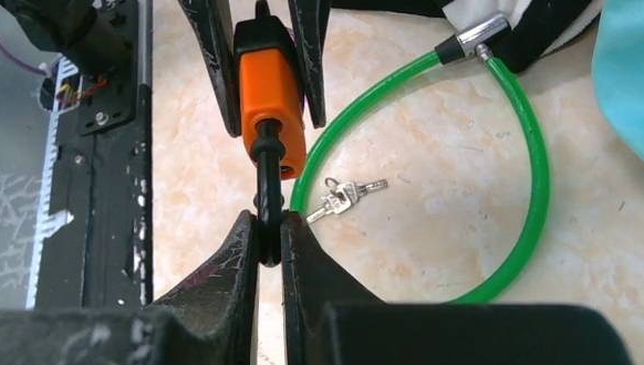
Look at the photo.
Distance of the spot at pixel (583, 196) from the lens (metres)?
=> ~0.340 m
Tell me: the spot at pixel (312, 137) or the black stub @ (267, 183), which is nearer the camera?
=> The black stub @ (267, 183)
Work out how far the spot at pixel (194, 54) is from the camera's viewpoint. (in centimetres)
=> ~51.5 cm
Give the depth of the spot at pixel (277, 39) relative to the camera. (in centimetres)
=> ~15.8 cm
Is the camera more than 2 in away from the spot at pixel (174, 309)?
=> Yes
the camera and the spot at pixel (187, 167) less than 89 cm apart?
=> Yes
